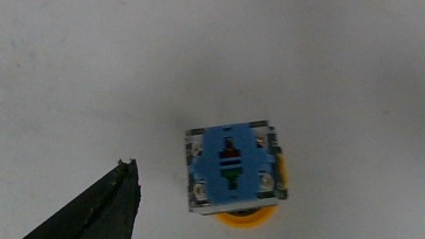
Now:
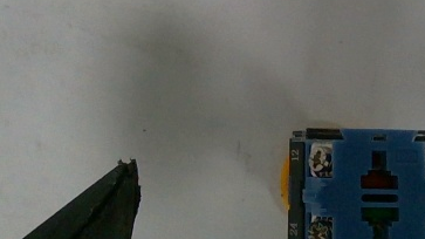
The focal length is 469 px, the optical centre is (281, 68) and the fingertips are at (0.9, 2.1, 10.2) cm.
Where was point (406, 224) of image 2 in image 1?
[247, 175]
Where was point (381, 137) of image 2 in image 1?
[228, 128]
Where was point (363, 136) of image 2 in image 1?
[218, 130]
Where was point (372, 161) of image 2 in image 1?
[225, 142]
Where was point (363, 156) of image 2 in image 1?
[219, 140]
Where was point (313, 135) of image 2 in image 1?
[190, 134]
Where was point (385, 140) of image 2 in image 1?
[231, 129]
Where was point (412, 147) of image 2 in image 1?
[247, 131]
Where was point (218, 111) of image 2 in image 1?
[159, 152]
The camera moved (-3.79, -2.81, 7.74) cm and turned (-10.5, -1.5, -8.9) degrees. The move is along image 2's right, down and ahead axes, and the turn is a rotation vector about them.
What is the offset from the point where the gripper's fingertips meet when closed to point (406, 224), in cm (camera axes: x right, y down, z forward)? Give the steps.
In image 1: (247, 175)
Lens distortion: small
Corrected for the turn = (247, 175) rotated by (10.5, 1.5, 8.9) degrees = (251, 82)
Disparity in x = 251 − 406 = -155 px
Pixels from centre = 251 − 281 = -30 px
Depth = (focal length × move right − pixels from centre × move ahead) / disparity = (469 × (-3.79) − (-30) × 7.74) / (-155) = (-1777.51 − (-232.2)) / (-155) = -1545.31 / (-155) = 10.0 cm
Right of the camera = (x − centre x) × depth / focal length = (406 − 281) × 10.0 / 469 = 2.7 cm
Down from the camera = (y − centre y) × depth / focal length = (224 − 68) × 10.0 / 469 = 3.3 cm
From the fingertips = (right, down, depth) − fingertips = (2.7, 3.3, 10.0) − (0.9, 2.1, 10.2) = (1.8, 1.2, -0.2) cm
Is that point where the fingertips would close? yes
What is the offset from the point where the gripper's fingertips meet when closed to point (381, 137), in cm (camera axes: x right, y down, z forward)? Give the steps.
In image 1: (228, 128)
Lens distortion: small
Corrected for the turn = (228, 128) rotated by (10.5, 1.5, 8.9) degrees = (239, 34)
Disparity in x = 239 − 381 = -142 px
Pixels from centre = 239 − 281 = -42 px
Depth = (focal length × move right − pixels from centre × move ahead) / disparity = (469 × (-3.79) − (-42) × 7.74) / (-142) = (-1777.51 − (-325.08)) / (-142) = -1452.43 / (-142) = 10.2 cm
Right of the camera = (x − centre x) × depth / focal length = (381 − 281) × 10.2 / 469 = 2.2 cm
Down from the camera = (y − centre y) × depth / focal length = (137 − 68) × 10.2 / 469 = 1.5 cm
From the fingertips = (right, down, depth) − fingertips = (2.2, 1.5, 10.2) − (0.9, 2.1, 10.2) = (1.3, -0.6, 0.0) cm
Is that point where the fingertips would close? yes
